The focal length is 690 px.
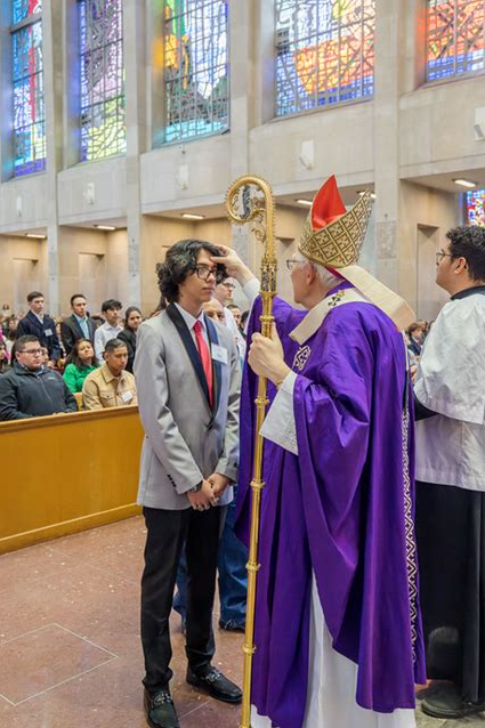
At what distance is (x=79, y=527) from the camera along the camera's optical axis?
16.7 ft

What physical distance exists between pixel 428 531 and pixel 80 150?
18.4 metres

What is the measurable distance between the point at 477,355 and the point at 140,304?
47.7 ft

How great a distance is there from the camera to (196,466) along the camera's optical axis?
269cm

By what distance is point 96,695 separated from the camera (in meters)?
2.97

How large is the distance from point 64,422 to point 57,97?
16179 millimetres

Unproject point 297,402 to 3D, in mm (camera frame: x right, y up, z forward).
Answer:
(163, -114, 2050)

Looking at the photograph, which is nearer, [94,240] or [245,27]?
[245,27]

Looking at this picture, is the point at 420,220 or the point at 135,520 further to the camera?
the point at 420,220

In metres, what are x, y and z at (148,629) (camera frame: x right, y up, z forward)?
(-0.37, -1.04, 2.72)

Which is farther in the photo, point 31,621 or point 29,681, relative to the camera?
point 31,621

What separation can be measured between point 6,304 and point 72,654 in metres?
20.3

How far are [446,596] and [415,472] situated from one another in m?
0.52

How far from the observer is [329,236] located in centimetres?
215

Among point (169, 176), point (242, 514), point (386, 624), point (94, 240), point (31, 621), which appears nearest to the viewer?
point (386, 624)

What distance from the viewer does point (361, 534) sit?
213 cm

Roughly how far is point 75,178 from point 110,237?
2683 mm

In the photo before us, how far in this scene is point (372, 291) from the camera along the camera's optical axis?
218 cm

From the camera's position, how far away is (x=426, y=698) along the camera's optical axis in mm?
2874

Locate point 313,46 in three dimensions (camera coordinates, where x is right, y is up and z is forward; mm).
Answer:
(1418, 6368, 13627)

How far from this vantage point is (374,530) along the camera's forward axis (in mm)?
2088

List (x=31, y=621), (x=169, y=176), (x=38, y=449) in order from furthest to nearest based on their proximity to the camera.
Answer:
(x=169, y=176) > (x=38, y=449) > (x=31, y=621)

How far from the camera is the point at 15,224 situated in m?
21.0
